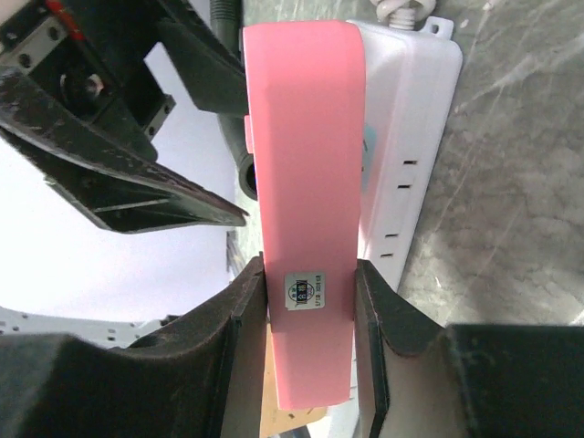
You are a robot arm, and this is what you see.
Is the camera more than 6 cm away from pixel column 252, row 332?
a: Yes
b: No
a
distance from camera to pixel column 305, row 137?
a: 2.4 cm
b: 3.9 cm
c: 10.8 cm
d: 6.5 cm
c
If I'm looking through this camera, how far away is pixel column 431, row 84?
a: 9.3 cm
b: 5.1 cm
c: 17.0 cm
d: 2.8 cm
c
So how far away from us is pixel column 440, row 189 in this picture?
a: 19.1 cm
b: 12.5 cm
a
